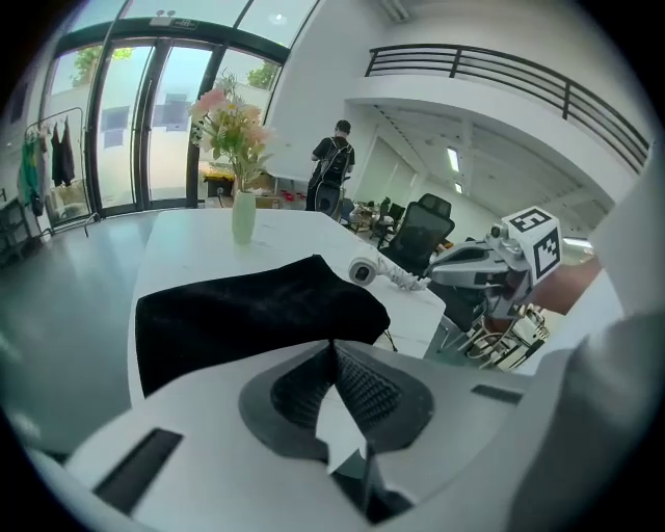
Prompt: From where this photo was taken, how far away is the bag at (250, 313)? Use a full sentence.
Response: The bag at (250, 313) appears at a camera distance of 202 mm.

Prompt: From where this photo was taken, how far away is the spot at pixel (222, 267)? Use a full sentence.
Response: The spot at pixel (222, 267) appears at a camera distance of 281 mm.

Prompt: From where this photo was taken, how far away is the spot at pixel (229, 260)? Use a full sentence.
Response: The spot at pixel (229, 260) appears at a camera distance of 304 mm.

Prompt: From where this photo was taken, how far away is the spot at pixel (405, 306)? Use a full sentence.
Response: The spot at pixel (405, 306) appears at a camera distance of 373 mm.

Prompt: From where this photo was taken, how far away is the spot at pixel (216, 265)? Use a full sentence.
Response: The spot at pixel (216, 265) appears at a camera distance of 278 mm.

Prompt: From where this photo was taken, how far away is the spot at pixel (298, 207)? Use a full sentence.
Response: The spot at pixel (298, 207) appears at a camera distance of 2213 mm.

